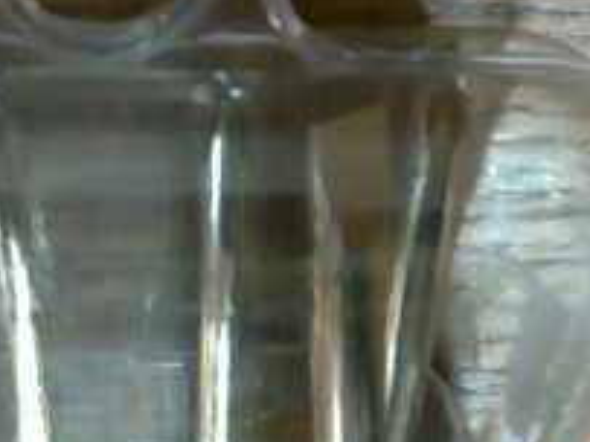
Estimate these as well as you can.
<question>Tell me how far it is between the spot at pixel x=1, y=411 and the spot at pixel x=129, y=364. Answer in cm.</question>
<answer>1.2 centimeters.</answer>
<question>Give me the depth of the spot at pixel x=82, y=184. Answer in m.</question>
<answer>0.072 meters.</answer>
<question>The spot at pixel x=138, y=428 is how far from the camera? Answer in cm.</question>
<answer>8.4 centimeters.</answer>
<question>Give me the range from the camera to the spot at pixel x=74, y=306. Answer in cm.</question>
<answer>7.7 centimeters.</answer>
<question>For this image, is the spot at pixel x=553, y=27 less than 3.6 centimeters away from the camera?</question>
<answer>No.</answer>
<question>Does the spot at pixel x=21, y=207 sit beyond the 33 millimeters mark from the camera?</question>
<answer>Yes.</answer>
